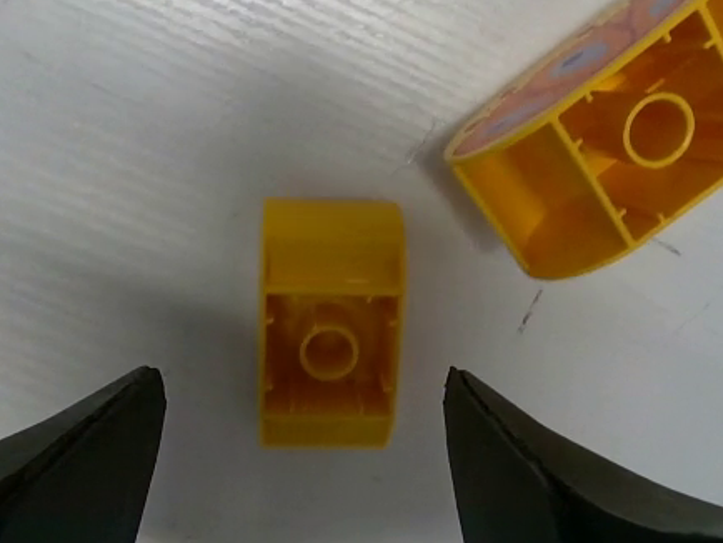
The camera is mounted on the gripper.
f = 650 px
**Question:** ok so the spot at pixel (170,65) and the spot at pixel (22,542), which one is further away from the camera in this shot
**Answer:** spot at pixel (170,65)

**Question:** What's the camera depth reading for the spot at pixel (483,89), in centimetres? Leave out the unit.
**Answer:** 15.6

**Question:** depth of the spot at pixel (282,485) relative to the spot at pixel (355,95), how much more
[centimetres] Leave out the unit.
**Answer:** 2.6

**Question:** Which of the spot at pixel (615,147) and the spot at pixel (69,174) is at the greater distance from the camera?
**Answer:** spot at pixel (69,174)

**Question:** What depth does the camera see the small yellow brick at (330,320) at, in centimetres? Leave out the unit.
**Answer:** 14.5

